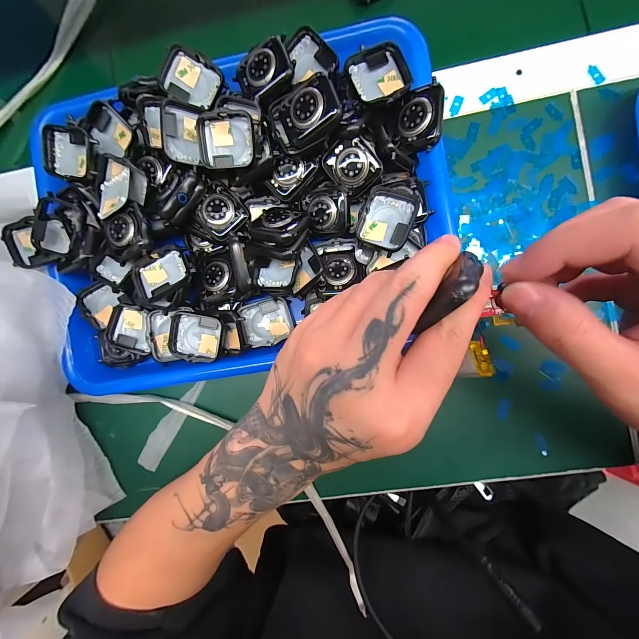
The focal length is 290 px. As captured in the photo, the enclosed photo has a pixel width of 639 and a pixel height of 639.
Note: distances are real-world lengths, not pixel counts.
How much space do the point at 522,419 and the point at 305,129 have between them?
0.28m

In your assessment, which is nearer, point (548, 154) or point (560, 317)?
point (560, 317)

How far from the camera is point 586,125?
0.766ft

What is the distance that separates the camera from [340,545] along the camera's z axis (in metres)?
0.25

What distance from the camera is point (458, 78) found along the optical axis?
241mm

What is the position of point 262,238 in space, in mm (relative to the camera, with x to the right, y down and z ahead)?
(-44, -62, 224)

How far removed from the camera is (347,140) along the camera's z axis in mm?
217

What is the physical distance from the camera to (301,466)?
0.15m

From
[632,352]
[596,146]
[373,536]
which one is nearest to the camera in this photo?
[632,352]

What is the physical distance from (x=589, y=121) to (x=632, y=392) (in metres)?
0.24

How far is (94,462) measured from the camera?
0.861 ft

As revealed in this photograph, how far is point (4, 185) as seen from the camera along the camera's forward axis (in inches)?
12.96

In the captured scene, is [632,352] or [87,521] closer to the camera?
[632,352]

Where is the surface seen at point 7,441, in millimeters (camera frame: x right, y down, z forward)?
(-205, 80, 192)

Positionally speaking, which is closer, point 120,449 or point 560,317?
point 560,317

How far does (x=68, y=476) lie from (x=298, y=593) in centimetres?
21.5

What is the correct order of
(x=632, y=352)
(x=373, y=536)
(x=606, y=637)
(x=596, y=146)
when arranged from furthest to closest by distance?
(x=373, y=536) → (x=596, y=146) → (x=606, y=637) → (x=632, y=352)

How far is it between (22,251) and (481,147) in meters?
0.38

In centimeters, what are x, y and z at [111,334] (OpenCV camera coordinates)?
(-17.5, 1.2, 24.7)

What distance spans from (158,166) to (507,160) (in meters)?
0.28

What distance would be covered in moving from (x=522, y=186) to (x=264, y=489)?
29.2 cm

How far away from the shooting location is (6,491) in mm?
188

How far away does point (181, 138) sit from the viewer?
0.738 feet
